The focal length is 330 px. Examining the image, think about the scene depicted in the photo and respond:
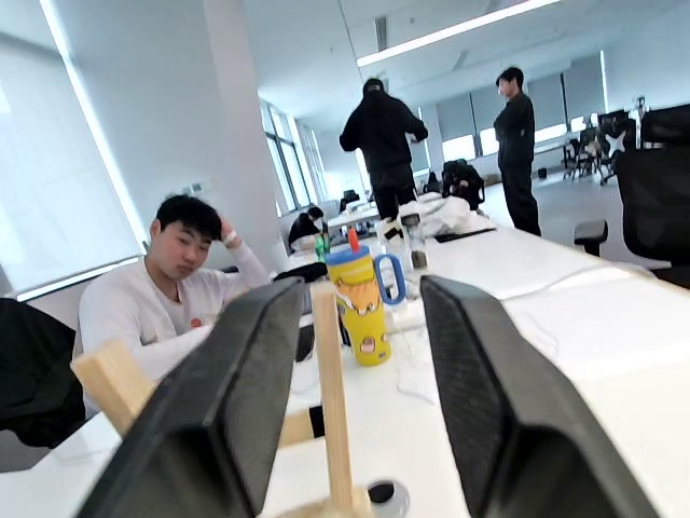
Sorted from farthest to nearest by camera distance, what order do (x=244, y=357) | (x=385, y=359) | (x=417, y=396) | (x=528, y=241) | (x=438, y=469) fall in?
(x=528, y=241)
(x=385, y=359)
(x=417, y=396)
(x=438, y=469)
(x=244, y=357)

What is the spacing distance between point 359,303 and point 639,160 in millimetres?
1387

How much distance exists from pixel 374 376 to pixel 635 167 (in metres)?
1.392

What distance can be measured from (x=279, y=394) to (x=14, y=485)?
758 millimetres

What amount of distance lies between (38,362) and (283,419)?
4.980 feet

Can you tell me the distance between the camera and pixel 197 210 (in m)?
1.012

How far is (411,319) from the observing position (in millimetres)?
685

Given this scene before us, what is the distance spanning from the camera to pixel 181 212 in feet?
3.248

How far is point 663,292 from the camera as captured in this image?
562 mm

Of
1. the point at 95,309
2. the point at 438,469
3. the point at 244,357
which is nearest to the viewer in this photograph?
the point at 244,357

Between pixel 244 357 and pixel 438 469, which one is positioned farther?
pixel 438 469

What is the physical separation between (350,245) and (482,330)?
508 millimetres

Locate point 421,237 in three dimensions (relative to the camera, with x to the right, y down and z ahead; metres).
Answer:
(0.229, -0.118, 1.068)

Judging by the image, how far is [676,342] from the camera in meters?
0.435

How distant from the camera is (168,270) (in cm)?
100.2

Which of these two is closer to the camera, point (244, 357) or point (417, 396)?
point (244, 357)

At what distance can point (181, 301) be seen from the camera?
1081mm

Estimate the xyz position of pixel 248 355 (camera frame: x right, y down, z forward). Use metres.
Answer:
(-0.019, 0.015, 0.060)

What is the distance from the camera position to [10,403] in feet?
3.226

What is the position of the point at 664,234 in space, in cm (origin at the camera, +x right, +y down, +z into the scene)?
(109.8, -13.8, 113.8)

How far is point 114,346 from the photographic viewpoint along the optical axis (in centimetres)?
24.5

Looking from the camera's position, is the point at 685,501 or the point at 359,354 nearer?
the point at 685,501

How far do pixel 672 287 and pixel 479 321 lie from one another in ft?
2.433
